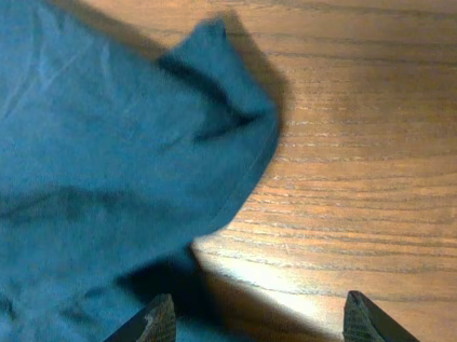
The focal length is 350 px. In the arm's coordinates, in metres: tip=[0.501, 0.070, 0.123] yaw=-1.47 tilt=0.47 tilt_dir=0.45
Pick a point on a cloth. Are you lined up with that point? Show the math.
Cloth: at (93, 150)
Spot straight below the gripper: (292, 249)
Offset right in the picture ≈ -0.138 m
Offset up in the picture ≈ 0.064 m
Picture right, in the arm's axes = (cos(yaw), sin(yaw)) = (cos(-1.47), sin(-1.47)) = (0.101, -0.995)
Picture up, in the arm's axes = (-sin(yaw), cos(yaw)) = (0.995, 0.101)
Move = offset right · picture right + offset up · picture up = -0.138 · (0.101, -0.995) + 0.064 · (0.995, 0.101) = (0.050, 0.144) m
New position = tip + move = (0.501, 0.070) + (0.050, 0.144) = (0.551, 0.214) m
Length of the move = √(0.050² + 0.144²) = 0.152 m
Lined up (within 0.02 m)? 0.152 ≥ 0.02, so no
